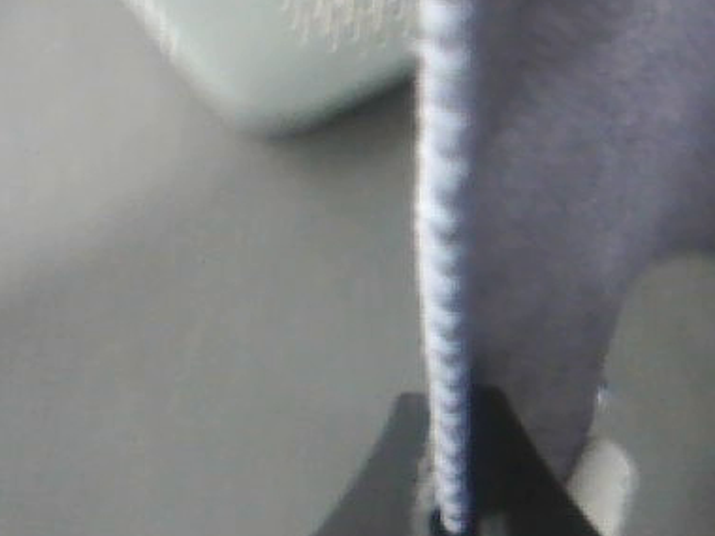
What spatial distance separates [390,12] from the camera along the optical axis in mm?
388

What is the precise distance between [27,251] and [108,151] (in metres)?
0.059

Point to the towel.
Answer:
(691, 44)

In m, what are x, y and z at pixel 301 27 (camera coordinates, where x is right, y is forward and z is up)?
(-0.022, 0.379, 0.097)

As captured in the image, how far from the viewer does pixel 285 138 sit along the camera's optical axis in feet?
1.412

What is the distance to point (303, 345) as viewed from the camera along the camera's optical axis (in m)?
0.368

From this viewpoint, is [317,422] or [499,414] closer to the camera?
[499,414]

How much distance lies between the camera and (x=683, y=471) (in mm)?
296

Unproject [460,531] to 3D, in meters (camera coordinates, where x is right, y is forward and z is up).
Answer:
(0.011, 0.098, -0.027)

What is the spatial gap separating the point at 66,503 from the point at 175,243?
113 millimetres

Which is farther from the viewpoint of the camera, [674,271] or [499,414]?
[674,271]

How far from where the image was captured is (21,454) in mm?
384

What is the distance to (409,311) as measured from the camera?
1.183 ft

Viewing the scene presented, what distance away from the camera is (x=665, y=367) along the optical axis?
12.42 inches

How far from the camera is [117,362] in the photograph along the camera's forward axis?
1.288ft

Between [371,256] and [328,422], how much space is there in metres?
0.070

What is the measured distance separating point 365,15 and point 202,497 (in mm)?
198

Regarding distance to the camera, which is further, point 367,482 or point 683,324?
point 683,324
